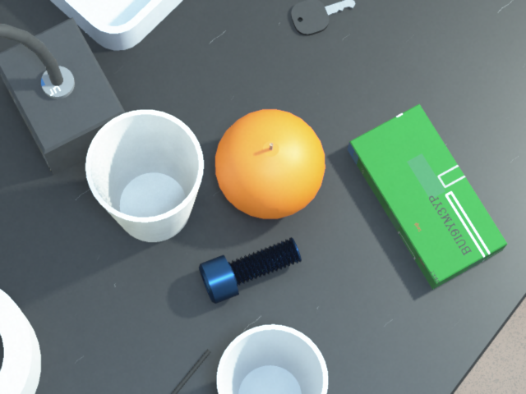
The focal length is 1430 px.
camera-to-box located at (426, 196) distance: 41.0 in
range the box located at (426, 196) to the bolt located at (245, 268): 5.6 in
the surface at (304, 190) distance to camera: 39.6 in
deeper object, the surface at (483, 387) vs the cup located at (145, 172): The surface at (483, 387)
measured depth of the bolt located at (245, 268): 40.3 in
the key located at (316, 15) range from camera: 43.3 in
